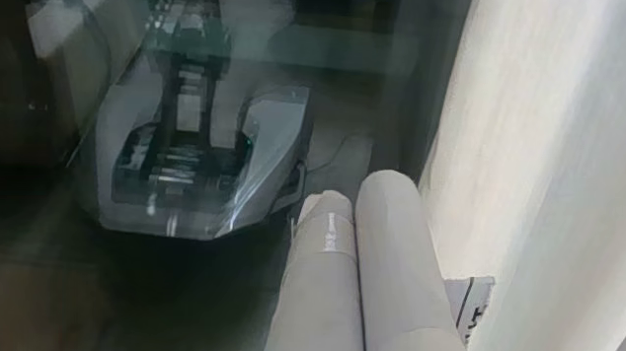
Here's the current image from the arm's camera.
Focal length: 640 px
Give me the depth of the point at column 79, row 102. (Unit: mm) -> 663mm or so.
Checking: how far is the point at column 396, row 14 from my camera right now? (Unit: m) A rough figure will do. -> The camera is 0.57m from the point at column 396, row 14.
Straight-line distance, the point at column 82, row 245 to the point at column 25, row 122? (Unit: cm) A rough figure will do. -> Just about 18cm.
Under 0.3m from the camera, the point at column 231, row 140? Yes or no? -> No
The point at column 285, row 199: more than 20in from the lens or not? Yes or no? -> Yes
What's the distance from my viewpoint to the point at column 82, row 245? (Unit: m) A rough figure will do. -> Roughly 0.80m from the viewpoint.
